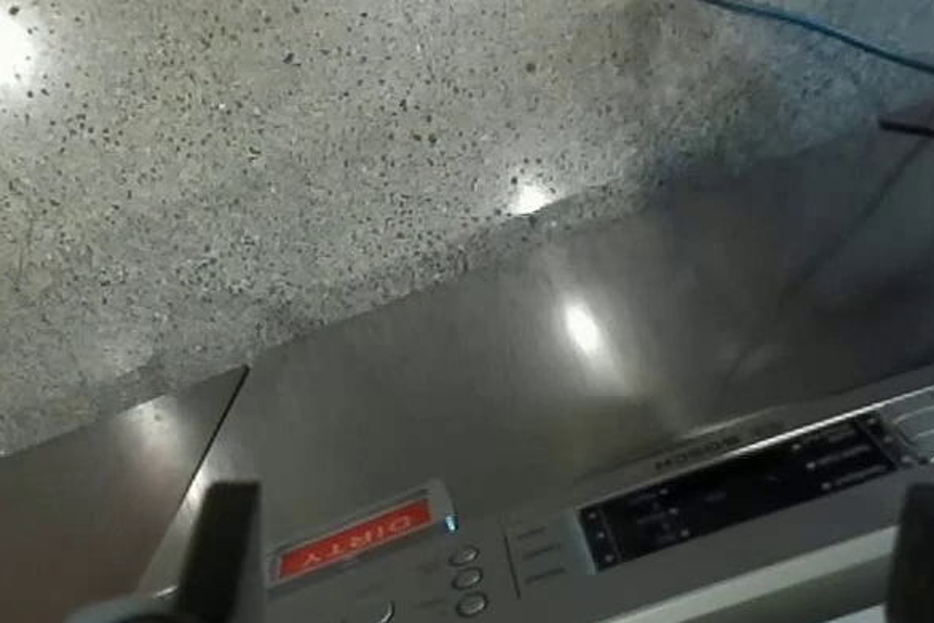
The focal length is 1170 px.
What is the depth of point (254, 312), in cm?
119.5
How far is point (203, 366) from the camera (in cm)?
121.5
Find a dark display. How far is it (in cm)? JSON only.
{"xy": [829, 459], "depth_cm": 43.2}
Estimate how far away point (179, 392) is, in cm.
110.6
